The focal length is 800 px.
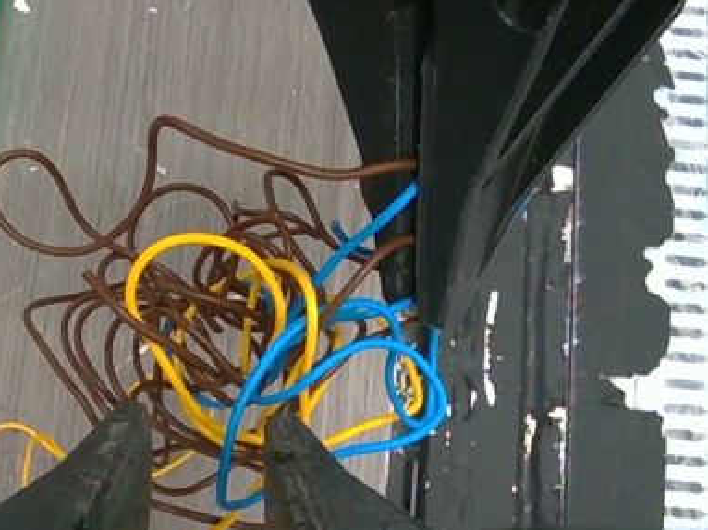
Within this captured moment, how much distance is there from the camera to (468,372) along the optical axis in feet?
1.18

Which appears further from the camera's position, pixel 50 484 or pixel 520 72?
pixel 520 72

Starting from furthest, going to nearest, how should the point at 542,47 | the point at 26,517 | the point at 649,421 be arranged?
1. the point at 649,421
2. the point at 542,47
3. the point at 26,517

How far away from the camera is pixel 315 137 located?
0.38 m

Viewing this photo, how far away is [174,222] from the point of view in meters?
0.35

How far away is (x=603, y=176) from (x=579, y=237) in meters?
0.03

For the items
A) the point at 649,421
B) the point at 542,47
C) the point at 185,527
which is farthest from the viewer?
the point at 649,421

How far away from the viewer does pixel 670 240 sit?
1.267ft

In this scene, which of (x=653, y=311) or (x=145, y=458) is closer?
(x=145, y=458)

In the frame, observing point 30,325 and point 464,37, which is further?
point 30,325

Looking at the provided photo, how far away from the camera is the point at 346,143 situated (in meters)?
0.38

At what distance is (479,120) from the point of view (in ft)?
0.43

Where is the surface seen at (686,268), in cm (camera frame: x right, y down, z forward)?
(14.5, 0.3, 38.4)

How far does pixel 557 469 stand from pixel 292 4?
0.24m

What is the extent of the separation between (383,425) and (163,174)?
149 millimetres

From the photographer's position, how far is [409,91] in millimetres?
134

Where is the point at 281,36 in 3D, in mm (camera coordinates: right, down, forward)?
(-35, -107, 383)

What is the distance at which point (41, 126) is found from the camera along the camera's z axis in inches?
14.00

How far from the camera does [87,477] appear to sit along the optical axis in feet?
0.32

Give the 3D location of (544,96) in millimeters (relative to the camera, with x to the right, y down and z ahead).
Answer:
(32, -29, 148)

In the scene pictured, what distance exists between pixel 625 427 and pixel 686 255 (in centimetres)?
8.3

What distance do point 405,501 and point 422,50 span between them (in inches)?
9.98

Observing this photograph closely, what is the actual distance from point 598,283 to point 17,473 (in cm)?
26.8
